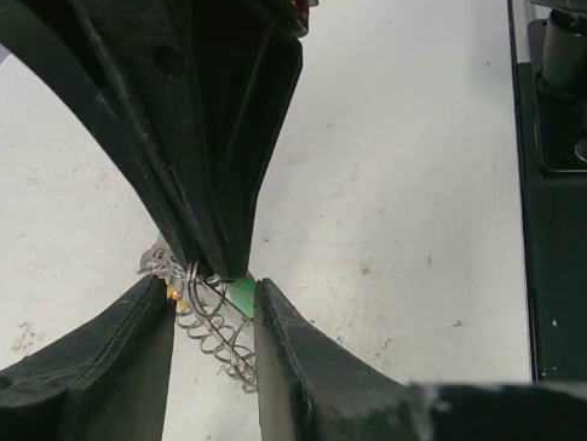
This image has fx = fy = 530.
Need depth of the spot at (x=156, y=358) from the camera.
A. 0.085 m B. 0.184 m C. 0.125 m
C
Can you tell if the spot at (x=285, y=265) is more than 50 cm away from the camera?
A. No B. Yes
A
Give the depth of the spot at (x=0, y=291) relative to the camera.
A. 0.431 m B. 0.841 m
A
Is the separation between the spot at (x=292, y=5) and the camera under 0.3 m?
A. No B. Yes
B
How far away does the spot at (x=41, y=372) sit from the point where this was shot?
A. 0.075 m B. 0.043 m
A
